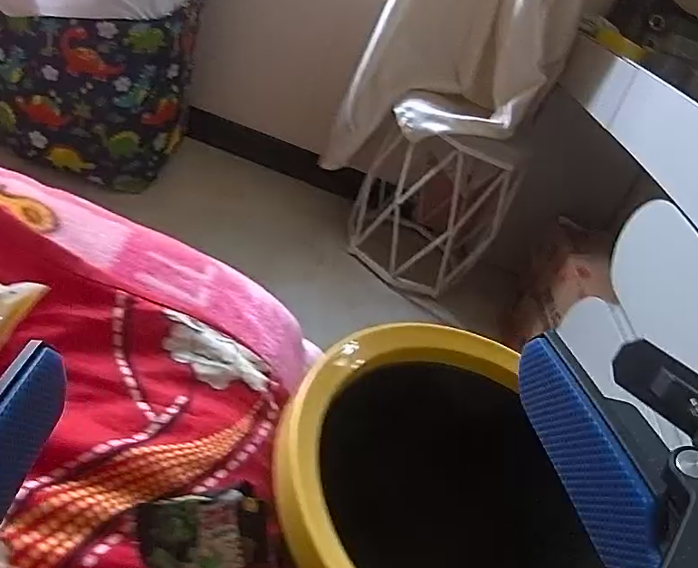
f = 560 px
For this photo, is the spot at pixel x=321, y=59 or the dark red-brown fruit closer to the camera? There isn't a dark red-brown fruit in this view.
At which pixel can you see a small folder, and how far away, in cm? There isn't a small folder in this view.
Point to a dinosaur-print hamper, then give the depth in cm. x=88, y=100, 103.7 centimetres
